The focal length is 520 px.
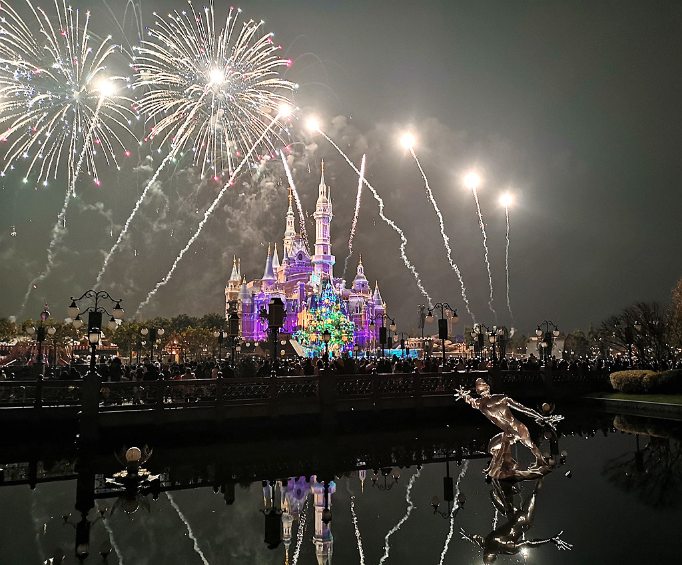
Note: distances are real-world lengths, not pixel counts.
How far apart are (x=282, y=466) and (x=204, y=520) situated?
451 cm

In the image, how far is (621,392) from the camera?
93.3 ft

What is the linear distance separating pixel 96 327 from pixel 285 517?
14705 millimetres

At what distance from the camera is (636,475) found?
41.4 ft

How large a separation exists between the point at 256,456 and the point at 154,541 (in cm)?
688

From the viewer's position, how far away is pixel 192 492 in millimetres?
11500

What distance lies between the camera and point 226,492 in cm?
1148

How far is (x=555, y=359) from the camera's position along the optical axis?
41250mm

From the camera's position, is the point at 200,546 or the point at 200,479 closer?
the point at 200,546

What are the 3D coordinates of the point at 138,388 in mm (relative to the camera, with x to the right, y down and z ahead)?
(-7173, 3782, 18484)

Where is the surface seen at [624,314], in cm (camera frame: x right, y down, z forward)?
(2477, 279, 4553)

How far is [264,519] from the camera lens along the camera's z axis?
9.56m

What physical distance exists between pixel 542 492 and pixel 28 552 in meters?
9.51

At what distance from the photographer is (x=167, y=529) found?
9.02 metres

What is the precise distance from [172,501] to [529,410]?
7896 millimetres

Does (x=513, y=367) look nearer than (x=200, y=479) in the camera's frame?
No

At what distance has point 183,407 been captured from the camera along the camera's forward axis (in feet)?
59.4

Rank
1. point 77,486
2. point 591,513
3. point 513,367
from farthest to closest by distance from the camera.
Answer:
point 513,367 > point 77,486 > point 591,513

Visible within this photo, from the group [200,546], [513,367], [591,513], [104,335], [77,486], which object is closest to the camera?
[200,546]

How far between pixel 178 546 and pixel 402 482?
18.7 feet

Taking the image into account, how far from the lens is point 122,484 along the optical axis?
1178cm

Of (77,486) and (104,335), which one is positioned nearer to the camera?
(77,486)

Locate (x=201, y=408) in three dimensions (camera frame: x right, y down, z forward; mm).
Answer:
(-4889, 4434, 18250)
